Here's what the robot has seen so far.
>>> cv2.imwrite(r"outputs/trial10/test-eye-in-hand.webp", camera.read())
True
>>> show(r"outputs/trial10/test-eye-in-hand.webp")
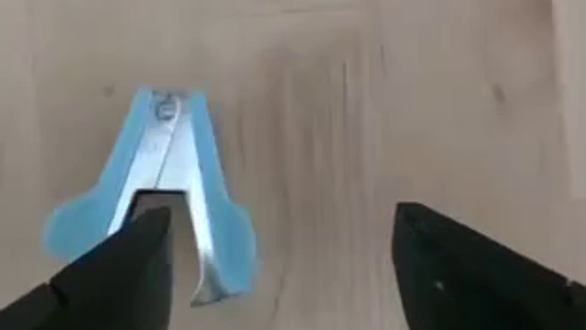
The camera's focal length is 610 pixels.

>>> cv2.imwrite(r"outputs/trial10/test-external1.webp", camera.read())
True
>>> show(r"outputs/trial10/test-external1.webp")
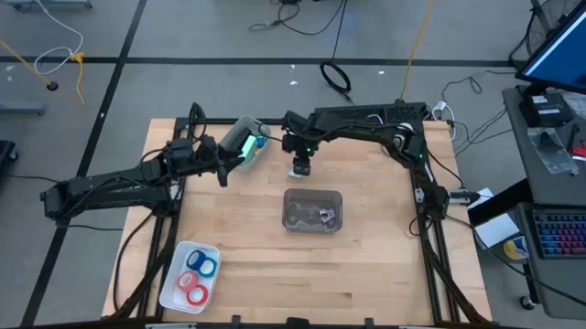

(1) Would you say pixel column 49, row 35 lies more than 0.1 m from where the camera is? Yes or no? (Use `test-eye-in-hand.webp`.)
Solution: Yes
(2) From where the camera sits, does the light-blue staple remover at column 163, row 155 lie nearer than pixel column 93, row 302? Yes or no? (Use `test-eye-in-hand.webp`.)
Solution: No
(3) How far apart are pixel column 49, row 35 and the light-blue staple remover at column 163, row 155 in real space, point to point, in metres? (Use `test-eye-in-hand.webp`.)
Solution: 0.05 m
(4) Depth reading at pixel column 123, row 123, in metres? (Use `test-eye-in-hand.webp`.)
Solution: 0.16 m
